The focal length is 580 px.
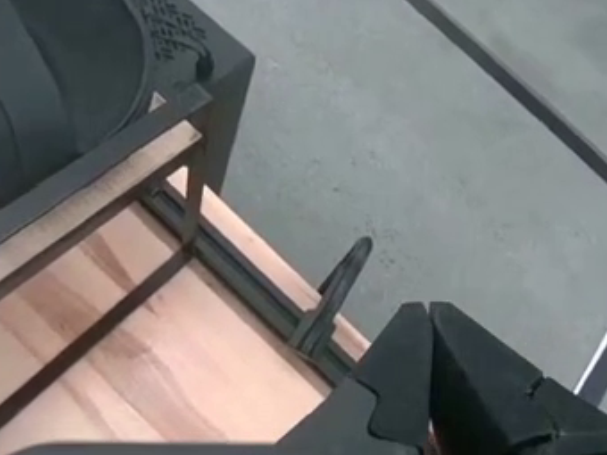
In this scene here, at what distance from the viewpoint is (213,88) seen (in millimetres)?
823

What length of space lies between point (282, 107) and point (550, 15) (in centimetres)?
113.1

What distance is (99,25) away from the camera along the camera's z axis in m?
0.27

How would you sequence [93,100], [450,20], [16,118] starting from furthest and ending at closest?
[450,20], [93,100], [16,118]

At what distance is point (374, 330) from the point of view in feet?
4.40

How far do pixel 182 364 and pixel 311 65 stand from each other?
1.36m

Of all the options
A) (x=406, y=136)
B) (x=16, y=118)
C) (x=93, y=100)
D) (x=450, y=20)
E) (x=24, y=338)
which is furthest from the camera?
(x=450, y=20)

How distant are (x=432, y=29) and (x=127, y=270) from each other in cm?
164.0

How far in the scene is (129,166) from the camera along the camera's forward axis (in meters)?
0.27

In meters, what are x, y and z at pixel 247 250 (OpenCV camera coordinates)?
(-0.039, 0.017, 0.427)

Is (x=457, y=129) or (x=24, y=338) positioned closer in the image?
(x=24, y=338)

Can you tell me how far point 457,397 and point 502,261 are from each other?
151.6 centimetres

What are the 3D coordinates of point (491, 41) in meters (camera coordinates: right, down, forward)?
(0.623, -0.614, 1.856)

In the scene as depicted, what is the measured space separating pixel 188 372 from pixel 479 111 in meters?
1.52

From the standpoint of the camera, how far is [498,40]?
1.87m

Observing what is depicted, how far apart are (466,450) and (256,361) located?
33.2 cm

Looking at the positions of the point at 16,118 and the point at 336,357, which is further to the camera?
the point at 336,357

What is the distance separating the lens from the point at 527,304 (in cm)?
146.6

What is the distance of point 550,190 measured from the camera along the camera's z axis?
1647mm

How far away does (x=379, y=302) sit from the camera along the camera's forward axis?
4.507ft

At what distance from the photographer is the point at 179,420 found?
1.220 feet

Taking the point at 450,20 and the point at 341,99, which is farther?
the point at 450,20

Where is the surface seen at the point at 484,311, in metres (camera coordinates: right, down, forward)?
(0.458, 0.212, 1.426)
